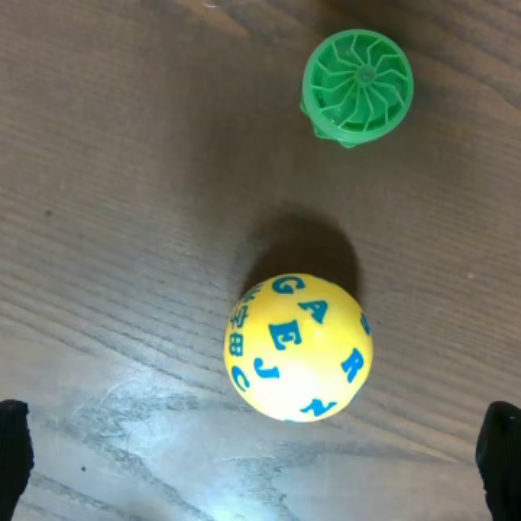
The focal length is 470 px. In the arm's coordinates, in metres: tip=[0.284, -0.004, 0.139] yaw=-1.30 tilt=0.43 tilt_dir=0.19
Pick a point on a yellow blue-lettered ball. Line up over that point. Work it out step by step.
Yellow blue-lettered ball: pixel (297, 332)
Where the gripper would land: (236, 336)
Error right in the picture ≈ 0.023 m
Error up in the picture ≈ 0.004 m
Picture right, in the arm's axes = (cos(yaw), sin(yaw)) = (cos(-1.30), sin(-1.30)) = (0.267, -0.964)
Picture up, in the arm's axes = (-sin(yaw), cos(yaw)) = (0.964, 0.267)
Move = error right · picture right + error up · picture up = 0.023 · (0.267, -0.964) + 0.004 · (0.964, 0.267) = (0.010, -0.021) m
Goal = tip + move = (0.284, -0.004) + (0.010, -0.021) = (0.294, -0.025) m
Distance to move = √(0.010² + (-0.021)²) = 0.023 m
Lined up already (within 0.02 m)? 0.023 ≥ 0.02, so no
